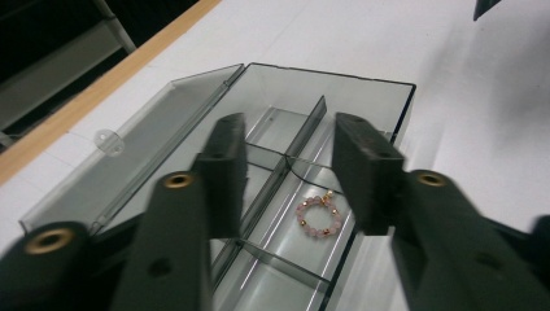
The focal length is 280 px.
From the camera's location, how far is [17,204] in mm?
244

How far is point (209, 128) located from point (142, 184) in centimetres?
5.9

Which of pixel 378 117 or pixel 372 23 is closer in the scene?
pixel 378 117

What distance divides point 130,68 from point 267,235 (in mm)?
358

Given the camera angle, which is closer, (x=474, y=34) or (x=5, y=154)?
(x=474, y=34)

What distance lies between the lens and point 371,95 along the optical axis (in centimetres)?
18.4

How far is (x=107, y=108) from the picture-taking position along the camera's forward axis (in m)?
0.312

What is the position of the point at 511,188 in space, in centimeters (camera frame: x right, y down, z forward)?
(13.5, 1.8, 16.0)

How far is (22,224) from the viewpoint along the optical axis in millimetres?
224

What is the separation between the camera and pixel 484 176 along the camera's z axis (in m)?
0.168

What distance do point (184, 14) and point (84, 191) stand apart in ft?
1.225

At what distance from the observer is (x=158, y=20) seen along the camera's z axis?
5.728 ft

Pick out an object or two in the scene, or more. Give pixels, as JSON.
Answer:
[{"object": "clear plastic box", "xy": [363, 80]}]

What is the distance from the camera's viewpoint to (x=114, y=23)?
1.466 metres

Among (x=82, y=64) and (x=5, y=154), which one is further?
(x=82, y=64)

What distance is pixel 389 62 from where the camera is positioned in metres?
0.254

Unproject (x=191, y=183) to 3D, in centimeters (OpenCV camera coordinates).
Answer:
(-2.3, 0.7, 7.7)

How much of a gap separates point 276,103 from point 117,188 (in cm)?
15.0
